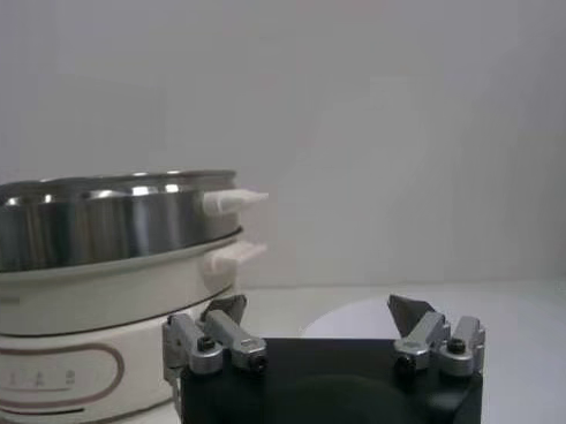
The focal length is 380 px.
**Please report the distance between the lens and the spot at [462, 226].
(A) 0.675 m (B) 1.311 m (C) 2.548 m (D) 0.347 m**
A

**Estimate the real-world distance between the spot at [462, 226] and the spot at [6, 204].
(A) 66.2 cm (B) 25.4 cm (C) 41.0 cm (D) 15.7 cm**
A

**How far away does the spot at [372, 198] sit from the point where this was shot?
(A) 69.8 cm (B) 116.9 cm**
A

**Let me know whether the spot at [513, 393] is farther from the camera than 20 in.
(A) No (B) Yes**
A

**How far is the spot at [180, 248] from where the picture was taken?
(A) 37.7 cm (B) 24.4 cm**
A

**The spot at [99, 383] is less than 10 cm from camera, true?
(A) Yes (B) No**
B

